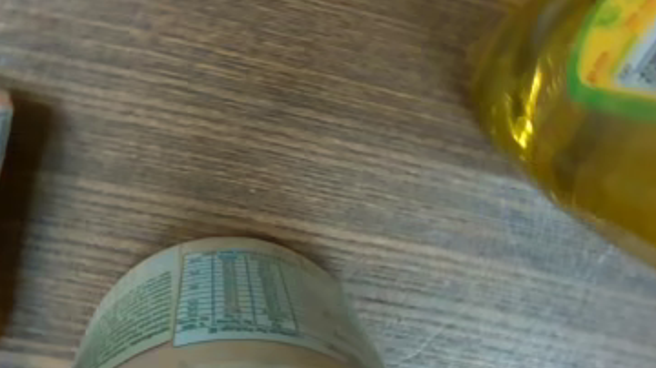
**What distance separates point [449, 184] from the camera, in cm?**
Point [449, 184] sits about 14.4 centimeters away.

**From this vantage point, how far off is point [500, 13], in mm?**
I'd say 135 millimeters.

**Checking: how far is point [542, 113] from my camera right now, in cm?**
Close to 11.0 centimeters.

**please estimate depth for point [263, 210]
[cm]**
It's 13.7 centimeters away.

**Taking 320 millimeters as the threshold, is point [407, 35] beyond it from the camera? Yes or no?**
no

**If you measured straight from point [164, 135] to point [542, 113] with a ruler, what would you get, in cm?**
It's about 7.5 centimeters.

